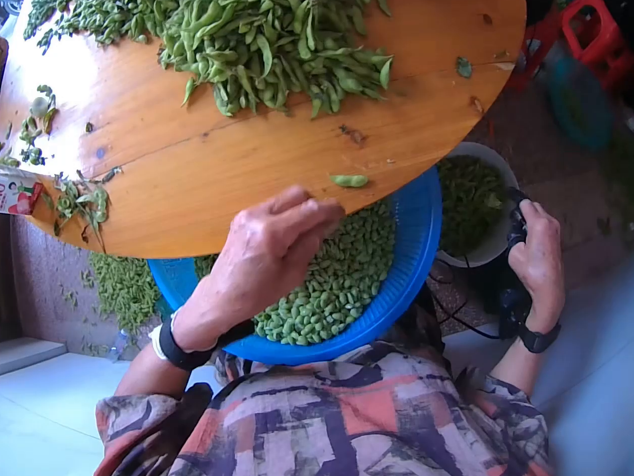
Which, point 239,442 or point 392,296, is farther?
point 392,296

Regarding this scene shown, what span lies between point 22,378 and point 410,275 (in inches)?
55.04

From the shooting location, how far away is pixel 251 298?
23.3 cm

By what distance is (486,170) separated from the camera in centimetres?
74.6

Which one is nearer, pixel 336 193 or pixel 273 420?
pixel 273 420

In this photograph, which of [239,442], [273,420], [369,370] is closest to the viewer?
[239,442]

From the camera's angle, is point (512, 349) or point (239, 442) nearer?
point (239, 442)

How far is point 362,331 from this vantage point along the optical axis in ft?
1.235

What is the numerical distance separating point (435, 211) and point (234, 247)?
24.6 centimetres

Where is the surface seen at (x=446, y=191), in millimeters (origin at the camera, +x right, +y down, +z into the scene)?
(364, -119, 796)

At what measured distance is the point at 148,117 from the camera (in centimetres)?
32.0

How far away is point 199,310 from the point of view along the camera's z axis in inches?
9.55

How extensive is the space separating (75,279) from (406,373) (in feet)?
4.774

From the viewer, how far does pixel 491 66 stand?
0.301 meters

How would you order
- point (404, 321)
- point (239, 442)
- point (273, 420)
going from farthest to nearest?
point (404, 321)
point (273, 420)
point (239, 442)

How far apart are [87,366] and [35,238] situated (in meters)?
0.770

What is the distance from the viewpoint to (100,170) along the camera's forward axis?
325 millimetres

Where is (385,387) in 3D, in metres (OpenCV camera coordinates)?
(0.073, 0.148, 0.276)

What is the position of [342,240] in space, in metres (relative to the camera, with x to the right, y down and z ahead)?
(0.037, 0.004, 0.452)

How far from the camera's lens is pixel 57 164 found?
33.0 cm

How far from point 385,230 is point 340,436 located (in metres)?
0.316

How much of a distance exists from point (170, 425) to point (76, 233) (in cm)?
28.2

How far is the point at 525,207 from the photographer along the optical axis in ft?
1.045
